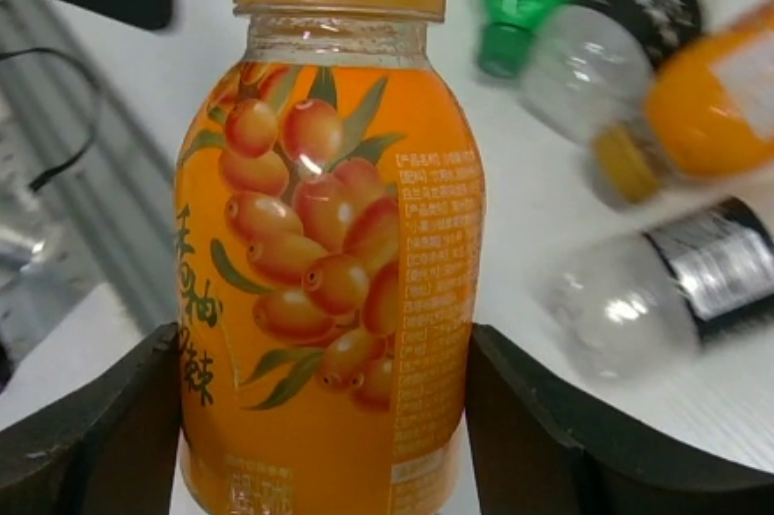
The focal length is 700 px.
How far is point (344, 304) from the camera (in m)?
0.116
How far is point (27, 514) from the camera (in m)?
0.071
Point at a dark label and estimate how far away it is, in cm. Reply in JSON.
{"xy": [721, 256], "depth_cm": 27.0}
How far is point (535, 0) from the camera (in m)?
0.369
